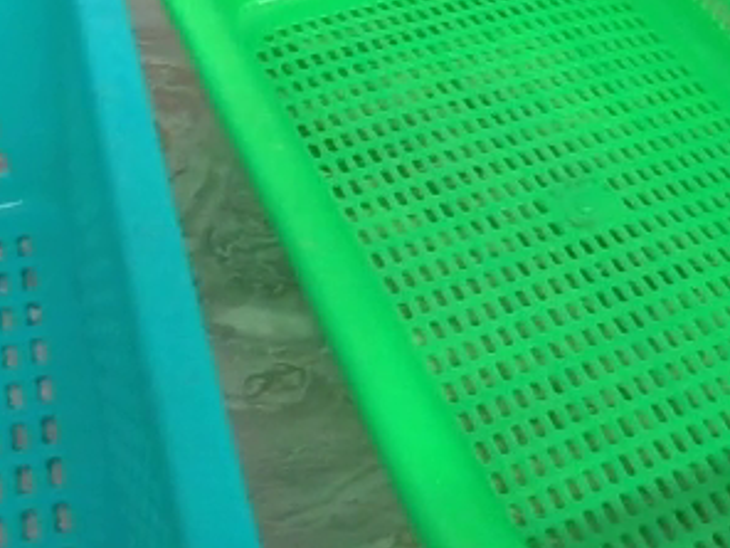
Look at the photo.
Prompt: What depth would a depth sensor at the camera report for the green basket at (x=654, y=248)? Roughly is fine.
Response: 35 cm

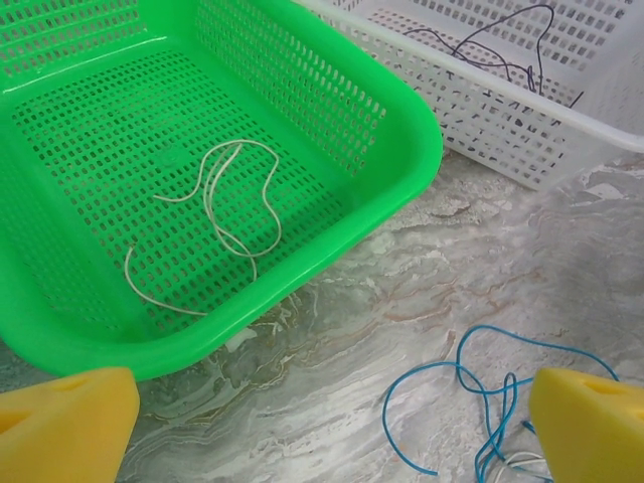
Prompt: What depth would a depth sensor at the camera report for the green basket at (x=423, y=152)? Roughly is fine.
Response: 24 cm

